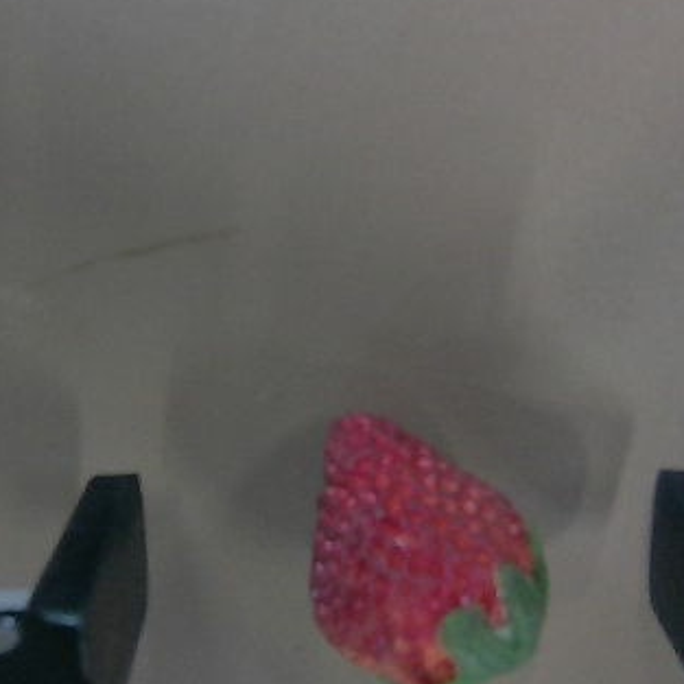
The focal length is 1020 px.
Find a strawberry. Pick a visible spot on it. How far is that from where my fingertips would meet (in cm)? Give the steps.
Where the fingertips would meet: at (397, 526), depth ≈ 15.9 cm
Strawberry: at (429, 582), depth ≈ 12.8 cm
Forward = object depth - fingertip depth = 12.8 - 15.9 = -3.1 cm
Right of the fingertips ≈ 0.2 cm
Down from the fingertips ≈ 0.0 cm
Distance = sqrt(forward^2 + right^2 + down^2) = sqrt((-3.1)^2 + 0.2^2 + 0.0^2) = 3.1 cm
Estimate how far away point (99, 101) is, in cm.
13.4
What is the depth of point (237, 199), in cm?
13.7
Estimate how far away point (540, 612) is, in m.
0.135
